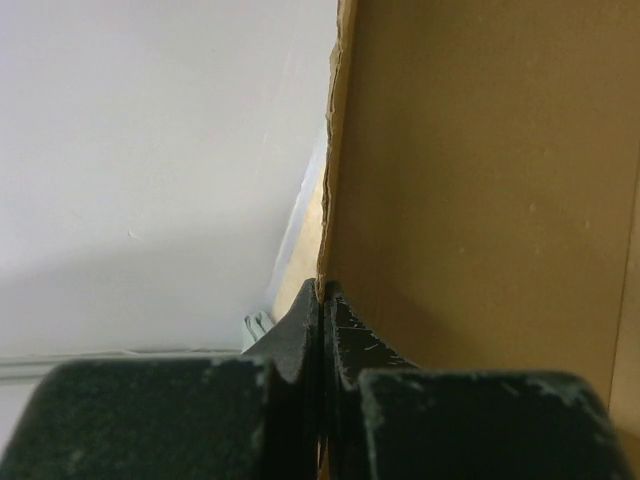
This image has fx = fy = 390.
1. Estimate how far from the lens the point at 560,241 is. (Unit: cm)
21.4 centimeters
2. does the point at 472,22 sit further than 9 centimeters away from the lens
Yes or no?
Yes
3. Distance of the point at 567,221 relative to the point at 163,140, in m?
0.500 meters
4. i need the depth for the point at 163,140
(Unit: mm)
538 millimeters
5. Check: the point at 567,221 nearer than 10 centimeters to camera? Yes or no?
No
